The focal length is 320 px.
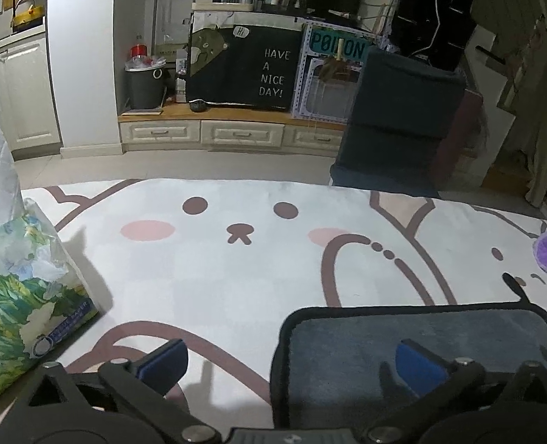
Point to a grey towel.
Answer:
(420, 340)

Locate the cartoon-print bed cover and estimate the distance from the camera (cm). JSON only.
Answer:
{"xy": [249, 272], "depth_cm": 24.7}

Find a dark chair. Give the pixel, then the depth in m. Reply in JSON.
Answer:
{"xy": [402, 120], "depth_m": 0.928}

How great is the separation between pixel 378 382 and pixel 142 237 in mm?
222

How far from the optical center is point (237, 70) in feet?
5.449

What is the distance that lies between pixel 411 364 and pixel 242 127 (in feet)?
5.923

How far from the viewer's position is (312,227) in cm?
29.8

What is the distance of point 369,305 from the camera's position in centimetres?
23.6

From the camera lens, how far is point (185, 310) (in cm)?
21.4

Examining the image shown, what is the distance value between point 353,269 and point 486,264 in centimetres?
17.2

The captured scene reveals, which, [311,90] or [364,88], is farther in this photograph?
[311,90]

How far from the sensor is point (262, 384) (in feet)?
0.588

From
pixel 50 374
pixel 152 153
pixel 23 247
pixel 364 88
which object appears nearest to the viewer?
pixel 50 374

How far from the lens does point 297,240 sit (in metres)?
0.282

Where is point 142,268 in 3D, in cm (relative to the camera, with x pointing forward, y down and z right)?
(23.7, 3.5, -10.5)

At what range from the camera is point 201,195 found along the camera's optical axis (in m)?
0.315

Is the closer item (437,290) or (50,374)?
(50,374)

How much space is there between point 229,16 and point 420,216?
5.335 ft

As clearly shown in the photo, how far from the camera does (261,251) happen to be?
0.266 m

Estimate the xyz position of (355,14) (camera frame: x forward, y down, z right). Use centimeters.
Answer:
(169.4, -137.7, 49.6)
